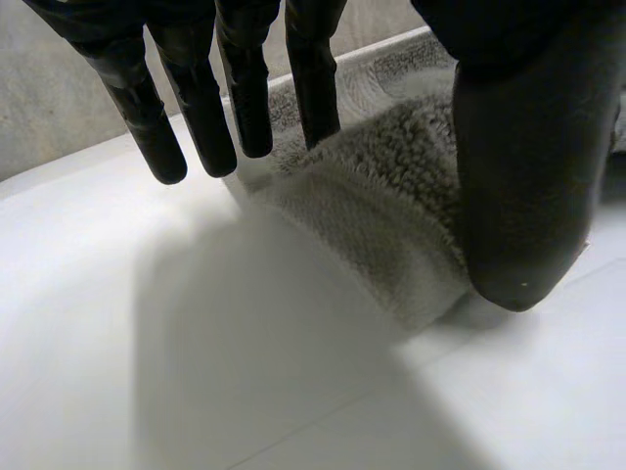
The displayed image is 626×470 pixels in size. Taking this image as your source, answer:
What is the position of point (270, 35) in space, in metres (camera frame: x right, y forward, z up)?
(-0.062, 0.547, 0.290)

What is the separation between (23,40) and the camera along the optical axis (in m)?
0.459

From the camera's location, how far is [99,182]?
1.047 feet

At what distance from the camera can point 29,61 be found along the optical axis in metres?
0.468

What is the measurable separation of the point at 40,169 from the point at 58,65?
134 millimetres

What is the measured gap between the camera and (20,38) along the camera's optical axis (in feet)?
1.501

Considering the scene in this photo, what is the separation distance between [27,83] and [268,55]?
31.2cm

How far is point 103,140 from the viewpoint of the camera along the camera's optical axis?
52.8 centimetres

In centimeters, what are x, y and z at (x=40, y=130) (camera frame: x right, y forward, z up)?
(-36.0, 50.2, 14.2)

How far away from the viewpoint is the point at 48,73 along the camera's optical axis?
0.480 meters

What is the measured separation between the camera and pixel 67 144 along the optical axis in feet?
1.698

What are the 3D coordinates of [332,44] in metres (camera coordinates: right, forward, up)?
(0.028, 0.581, 0.295)

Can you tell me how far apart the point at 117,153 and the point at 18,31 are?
199 mm

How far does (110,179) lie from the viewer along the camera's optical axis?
1.049ft

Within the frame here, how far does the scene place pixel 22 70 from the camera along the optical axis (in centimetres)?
47.0
